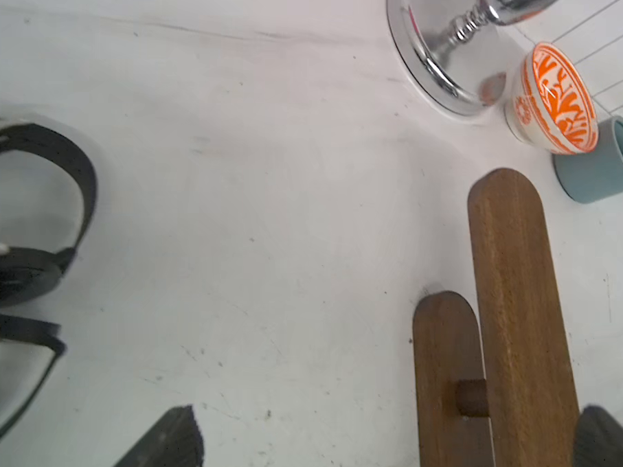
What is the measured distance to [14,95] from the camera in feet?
0.73

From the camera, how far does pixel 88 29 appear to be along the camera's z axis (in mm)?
246

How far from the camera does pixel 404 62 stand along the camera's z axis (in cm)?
37.8

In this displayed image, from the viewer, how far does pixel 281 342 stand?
26.8 cm

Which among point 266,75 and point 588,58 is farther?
point 588,58

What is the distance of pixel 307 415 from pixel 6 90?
20.7 cm

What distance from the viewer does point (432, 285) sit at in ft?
1.12

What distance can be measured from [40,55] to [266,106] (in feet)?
0.39

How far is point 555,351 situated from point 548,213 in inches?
9.43

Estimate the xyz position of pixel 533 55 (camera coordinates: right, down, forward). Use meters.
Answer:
(0.209, -0.155, 0.392)

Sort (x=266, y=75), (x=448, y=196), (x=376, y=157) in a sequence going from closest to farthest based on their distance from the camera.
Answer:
1. (x=266, y=75)
2. (x=376, y=157)
3. (x=448, y=196)

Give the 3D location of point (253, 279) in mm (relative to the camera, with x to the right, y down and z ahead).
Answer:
(-29, 22, 266)

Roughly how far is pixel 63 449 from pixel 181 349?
54 mm

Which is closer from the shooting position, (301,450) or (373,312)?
(301,450)

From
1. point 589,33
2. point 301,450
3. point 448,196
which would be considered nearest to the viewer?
point 301,450

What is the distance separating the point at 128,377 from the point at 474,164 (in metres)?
0.32

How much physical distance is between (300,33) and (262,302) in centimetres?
18.2

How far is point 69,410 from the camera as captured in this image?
0.21 metres

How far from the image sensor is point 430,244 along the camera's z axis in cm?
35.0

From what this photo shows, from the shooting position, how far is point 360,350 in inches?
11.61

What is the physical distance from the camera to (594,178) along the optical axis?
446 mm

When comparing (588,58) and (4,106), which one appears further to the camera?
(588,58)

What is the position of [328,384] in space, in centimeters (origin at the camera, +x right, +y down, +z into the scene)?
(1.3, 7.9, 27.8)
